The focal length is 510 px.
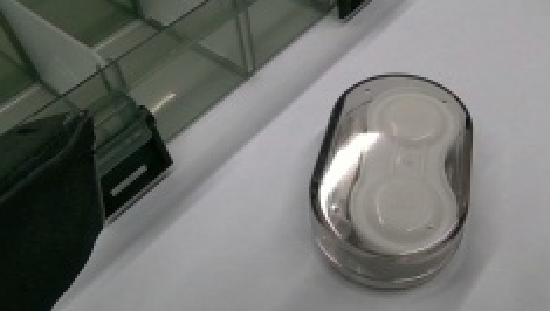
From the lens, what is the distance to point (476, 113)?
0.546 feet

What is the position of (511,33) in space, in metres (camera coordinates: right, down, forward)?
(0.093, -0.048, 0.190)

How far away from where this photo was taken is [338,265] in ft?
0.435

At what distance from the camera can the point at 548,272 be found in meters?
0.129

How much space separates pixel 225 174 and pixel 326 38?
0.241 ft

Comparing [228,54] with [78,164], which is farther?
[228,54]

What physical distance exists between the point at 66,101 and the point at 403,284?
95 millimetres

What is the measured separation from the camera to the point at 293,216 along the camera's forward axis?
14.9cm

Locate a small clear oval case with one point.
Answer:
(392, 183)

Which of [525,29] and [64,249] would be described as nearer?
[64,249]

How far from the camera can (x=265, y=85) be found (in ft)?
0.607

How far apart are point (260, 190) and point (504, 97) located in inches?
3.54

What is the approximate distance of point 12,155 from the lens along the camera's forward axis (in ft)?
0.241

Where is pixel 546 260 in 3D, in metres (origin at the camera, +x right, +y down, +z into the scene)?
(0.072, 0.028, 0.132)

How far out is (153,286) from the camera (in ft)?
0.458

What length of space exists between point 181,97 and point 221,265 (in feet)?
0.181

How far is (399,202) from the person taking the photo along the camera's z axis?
0.128 m

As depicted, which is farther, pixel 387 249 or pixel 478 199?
pixel 478 199
